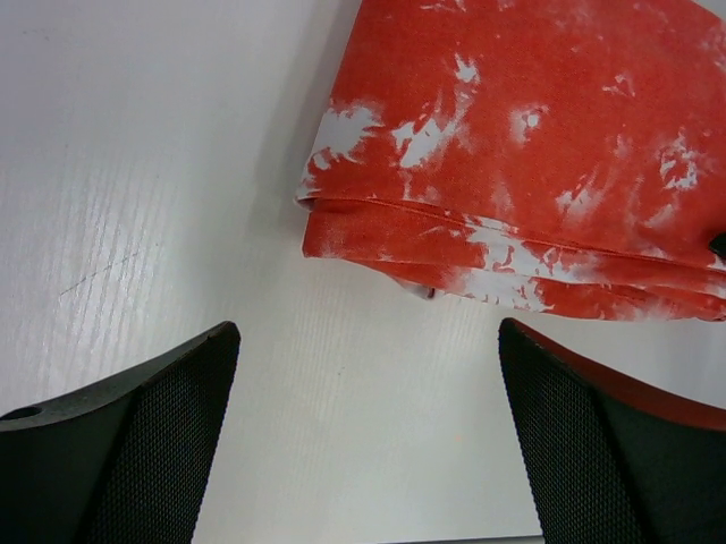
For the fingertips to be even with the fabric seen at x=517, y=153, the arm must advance 13.8cm.
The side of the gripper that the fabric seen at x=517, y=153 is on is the right.
